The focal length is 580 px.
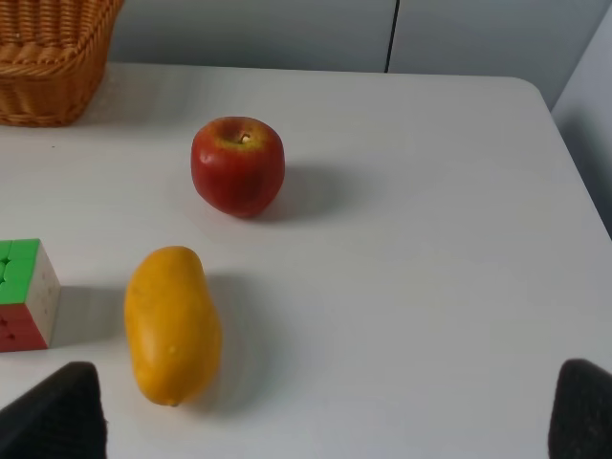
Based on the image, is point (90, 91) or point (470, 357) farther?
point (90, 91)

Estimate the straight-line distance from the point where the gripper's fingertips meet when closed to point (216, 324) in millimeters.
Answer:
265

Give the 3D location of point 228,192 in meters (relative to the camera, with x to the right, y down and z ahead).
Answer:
(-0.064, -0.030, 0.463)

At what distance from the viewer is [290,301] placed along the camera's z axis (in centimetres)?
45.4

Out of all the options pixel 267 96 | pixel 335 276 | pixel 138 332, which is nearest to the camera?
pixel 138 332

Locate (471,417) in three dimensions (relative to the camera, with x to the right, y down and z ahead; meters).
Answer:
(0.112, 0.127, 0.400)

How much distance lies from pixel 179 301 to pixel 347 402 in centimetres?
13.5

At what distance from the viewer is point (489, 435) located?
0.39 metres

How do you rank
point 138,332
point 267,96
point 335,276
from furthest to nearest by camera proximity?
point 267,96, point 335,276, point 138,332

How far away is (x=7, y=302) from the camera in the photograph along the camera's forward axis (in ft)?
1.18

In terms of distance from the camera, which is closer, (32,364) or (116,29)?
(32,364)

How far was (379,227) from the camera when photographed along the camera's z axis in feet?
1.69

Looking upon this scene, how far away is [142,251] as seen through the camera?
1.570 feet

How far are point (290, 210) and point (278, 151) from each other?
0.07 metres

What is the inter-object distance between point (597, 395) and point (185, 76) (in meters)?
0.61

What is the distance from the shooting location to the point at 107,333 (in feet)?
1.39

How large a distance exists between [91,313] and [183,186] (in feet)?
0.48

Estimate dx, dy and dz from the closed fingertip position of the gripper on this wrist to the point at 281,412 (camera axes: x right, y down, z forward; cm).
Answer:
(-2.0, 9.3, 27.3)

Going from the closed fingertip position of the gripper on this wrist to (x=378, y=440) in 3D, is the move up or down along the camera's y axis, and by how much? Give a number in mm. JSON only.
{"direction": "down", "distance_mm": 108}

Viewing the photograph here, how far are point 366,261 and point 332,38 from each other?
36.7cm

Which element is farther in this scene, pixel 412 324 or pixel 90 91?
pixel 90 91

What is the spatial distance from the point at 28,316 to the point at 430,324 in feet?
0.93

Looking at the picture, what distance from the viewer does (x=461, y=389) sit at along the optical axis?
41.3cm

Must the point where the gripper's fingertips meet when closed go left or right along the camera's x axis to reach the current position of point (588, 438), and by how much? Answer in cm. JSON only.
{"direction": "right", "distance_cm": 5.1}

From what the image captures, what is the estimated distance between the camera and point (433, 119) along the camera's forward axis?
0.63 metres

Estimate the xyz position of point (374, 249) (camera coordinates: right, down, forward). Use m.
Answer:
(0.056, 0.016, 0.496)

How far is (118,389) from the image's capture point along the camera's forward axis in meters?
0.40
